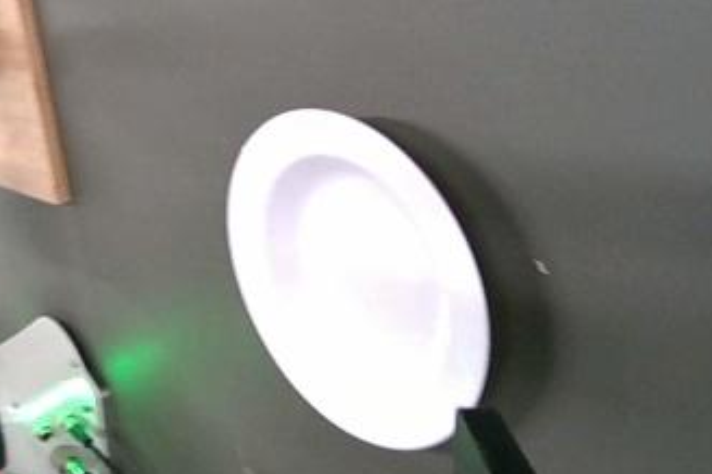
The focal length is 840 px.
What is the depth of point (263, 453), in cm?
71.2
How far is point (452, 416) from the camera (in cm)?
47.2
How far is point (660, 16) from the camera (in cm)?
36.4
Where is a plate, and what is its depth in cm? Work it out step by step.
Location: (359, 279)
Edges: (278, 116), (440, 441)
Size in pixels = √((440 − 278)² + (441 − 116)²) = 363 px
True size ≈ 21.5 cm
Depth = focal length × true size ÷ size in pixels = 840 × 21.5 ÷ 363 = 49.8 cm
